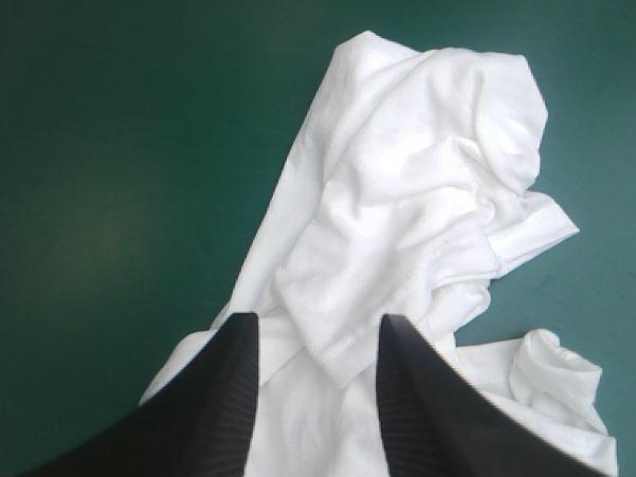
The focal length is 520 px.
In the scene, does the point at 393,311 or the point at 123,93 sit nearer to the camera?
the point at 393,311

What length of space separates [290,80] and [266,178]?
0.067 m

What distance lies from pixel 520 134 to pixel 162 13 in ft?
0.805

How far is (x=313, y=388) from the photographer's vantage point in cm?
27.3

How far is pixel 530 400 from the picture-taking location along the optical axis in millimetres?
262

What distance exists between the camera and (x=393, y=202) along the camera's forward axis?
0.271m

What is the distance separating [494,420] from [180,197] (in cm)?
26.4

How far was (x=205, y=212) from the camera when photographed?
12.19 inches

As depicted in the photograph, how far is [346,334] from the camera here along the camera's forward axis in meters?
0.256

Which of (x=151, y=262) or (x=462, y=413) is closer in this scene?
(x=462, y=413)

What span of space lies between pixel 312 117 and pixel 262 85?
0.055 m

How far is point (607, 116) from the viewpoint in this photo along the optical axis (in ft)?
0.985

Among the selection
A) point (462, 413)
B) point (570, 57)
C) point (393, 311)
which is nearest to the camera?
point (462, 413)

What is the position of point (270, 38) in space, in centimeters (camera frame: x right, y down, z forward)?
(-3.1, -13.1, 33.7)

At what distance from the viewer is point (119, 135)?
1.077 ft

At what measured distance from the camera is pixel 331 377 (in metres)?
0.259

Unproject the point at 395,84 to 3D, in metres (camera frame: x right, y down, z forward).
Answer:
(0.041, -0.082, 0.275)

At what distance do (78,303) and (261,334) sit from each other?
0.110 meters

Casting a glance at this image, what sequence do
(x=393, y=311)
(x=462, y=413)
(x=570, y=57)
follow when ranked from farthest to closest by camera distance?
(x=570, y=57)
(x=393, y=311)
(x=462, y=413)

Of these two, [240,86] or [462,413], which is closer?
[462,413]

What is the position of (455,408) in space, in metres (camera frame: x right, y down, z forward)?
(0.021, 0.026, 0.082)

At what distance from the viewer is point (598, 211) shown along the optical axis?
287 millimetres

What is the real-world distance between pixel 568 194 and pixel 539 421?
0.121 m
